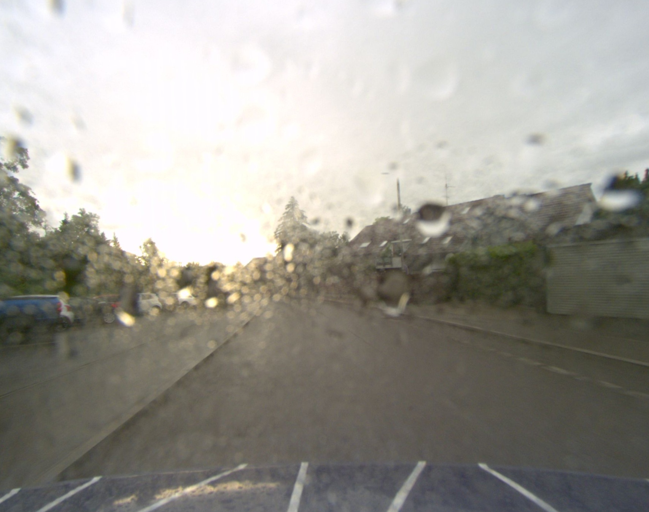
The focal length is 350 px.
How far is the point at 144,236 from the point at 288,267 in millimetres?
48454

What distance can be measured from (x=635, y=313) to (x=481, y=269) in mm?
8250

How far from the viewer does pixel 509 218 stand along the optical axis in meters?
25.5

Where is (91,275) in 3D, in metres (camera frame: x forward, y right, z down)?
(32.09, -22.57, 1.96)

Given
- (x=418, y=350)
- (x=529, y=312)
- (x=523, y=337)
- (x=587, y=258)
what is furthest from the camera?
(x=529, y=312)

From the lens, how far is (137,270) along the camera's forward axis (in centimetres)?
3205

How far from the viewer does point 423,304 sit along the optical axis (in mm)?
21168

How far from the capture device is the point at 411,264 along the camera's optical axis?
3196 cm

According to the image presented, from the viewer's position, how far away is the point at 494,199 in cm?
3137

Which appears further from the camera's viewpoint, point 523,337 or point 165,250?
point 165,250

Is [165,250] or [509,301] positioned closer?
[509,301]

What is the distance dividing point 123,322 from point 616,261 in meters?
21.5

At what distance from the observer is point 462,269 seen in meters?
19.7

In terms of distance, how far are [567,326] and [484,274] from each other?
818 centimetres

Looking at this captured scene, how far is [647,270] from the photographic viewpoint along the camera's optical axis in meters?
9.87

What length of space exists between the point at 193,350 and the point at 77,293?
23.0m

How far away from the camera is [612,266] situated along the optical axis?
10.4 meters

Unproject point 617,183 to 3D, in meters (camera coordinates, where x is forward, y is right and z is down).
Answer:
(16.65, 13.05, -3.13)

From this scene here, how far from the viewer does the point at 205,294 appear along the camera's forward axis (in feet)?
110

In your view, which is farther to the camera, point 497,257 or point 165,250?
point 165,250

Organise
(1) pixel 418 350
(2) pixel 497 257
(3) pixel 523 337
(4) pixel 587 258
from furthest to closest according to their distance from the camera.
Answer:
1. (2) pixel 497 257
2. (4) pixel 587 258
3. (3) pixel 523 337
4. (1) pixel 418 350

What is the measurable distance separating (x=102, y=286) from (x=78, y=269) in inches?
119

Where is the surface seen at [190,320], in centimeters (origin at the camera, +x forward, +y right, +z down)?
(1760, -708, 344)
